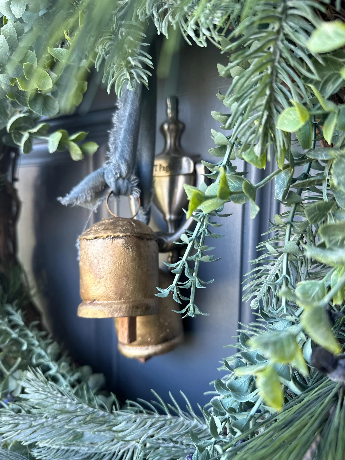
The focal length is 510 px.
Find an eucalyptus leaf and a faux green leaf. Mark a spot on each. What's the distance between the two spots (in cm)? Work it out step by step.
Eucalyptus leaf: at (320, 329), depth ≈ 27.9 cm
Faux green leaf: at (270, 388), depth ≈ 28.8 cm
Gap across the image ≈ 4.3 cm
Depth gap = 28.8 - 27.9 = 0.9 cm
Straight-line distance = sqrt(gap across the image^2 + depth gap^2) = sqrt(4.3^2 + 0.9^2) = 4.4 cm
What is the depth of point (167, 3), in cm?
39.7
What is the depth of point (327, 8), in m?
0.38
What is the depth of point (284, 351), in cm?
28.6
